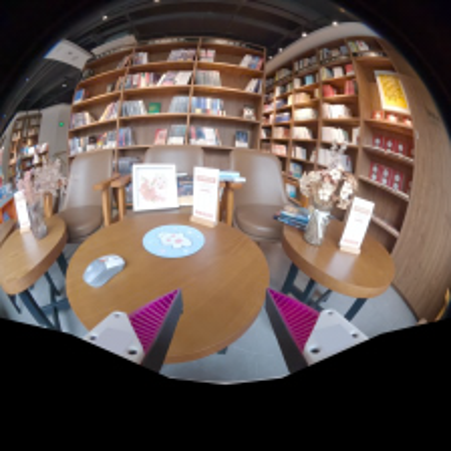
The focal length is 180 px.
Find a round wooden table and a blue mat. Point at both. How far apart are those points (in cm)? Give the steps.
Round wooden table: pixel (202, 292), depth ≈ 36.1 cm
Blue mat: pixel (174, 240), depth ≈ 54.1 cm
Offset across the image ≈ 14.9 cm
Depth offset = 54.1 - 36.1 = 18.0 cm
Straight-line distance = sqrt(offset across the image^2 + depth offset^2) = sqrt(14.9^2 + 18.0^2) = 23.4 cm
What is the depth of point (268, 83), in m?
3.209
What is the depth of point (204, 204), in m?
0.651
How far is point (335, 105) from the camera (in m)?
1.603
